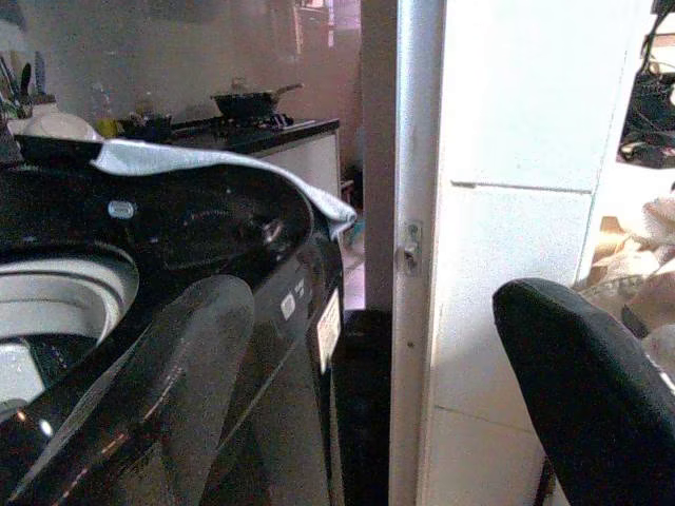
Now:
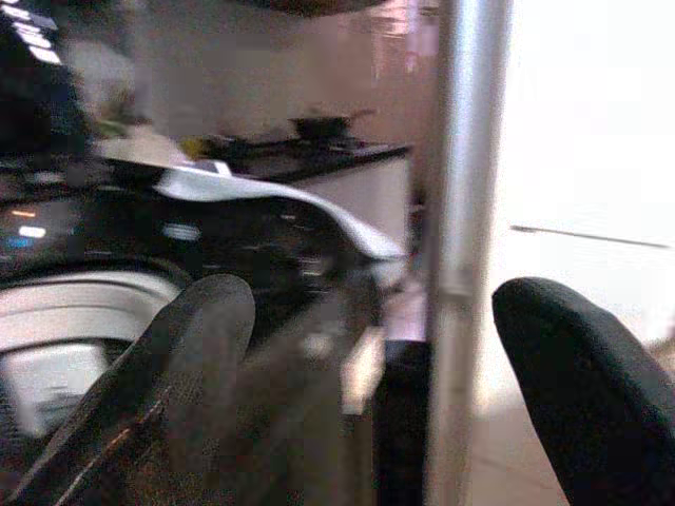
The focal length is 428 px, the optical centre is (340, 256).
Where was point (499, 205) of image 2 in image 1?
[443, 160]
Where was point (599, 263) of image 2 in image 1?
[536, 209]
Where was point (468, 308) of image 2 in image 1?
[418, 266]
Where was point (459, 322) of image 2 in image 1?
[411, 279]
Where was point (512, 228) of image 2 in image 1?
[456, 182]
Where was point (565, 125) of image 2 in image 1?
[501, 79]
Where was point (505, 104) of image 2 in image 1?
[445, 60]
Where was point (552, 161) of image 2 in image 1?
[490, 115]
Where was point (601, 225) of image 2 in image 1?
[537, 173]
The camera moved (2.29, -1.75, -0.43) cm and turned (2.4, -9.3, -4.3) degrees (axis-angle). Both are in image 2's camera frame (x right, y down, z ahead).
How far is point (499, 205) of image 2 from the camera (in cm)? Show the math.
Same point in image 1: (443, 160)
Lens distortion: small
Corrected for the turn = (443, 160) rotated by (-2.4, 9.3, 4.3) degrees = (526, 185)
Shift in x = 526 − 499 = 27 px
Pixels from centre = 526 − 340 = 186 px
Depth = (focal length × move right − pixels from centre × move ahead) / shift = (428 × 2.29 − 186 × (-0.43)) / 27 = (980.12 − (-79.98)) / 27 = 1060.1 / 27 = 39.3 cm
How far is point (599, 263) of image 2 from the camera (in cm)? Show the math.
Same point in image 1: (536, 209)
Lens distortion: small
Corrected for the turn = (536, 209) rotated by (-2.4, 9.3, 4.3) degrees = (629, 242)
Shift in x = 629 − 599 = 30 px
Pixels from centre = 629 − 340 = 289 px
Depth = (focal length × move right − pixels from centre × move ahead) / shift = (428 × 2.29 − 289 × (-0.43)) / 30 = (980.12 − (-124.27)) / 30 = 1104.39 / 30 = 36.8 cm
